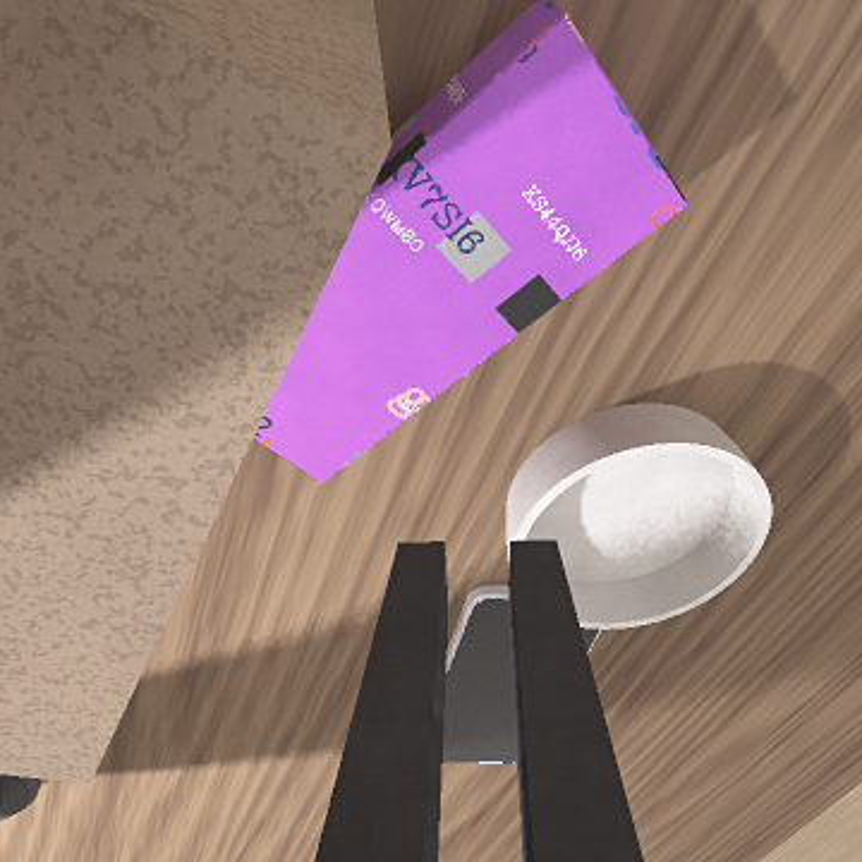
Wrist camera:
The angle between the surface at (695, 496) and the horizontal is 0°.
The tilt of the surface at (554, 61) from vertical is 90°.
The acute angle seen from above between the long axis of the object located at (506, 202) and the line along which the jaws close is 38°.
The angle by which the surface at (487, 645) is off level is 0°.
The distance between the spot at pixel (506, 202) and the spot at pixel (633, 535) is 18 centimetres.
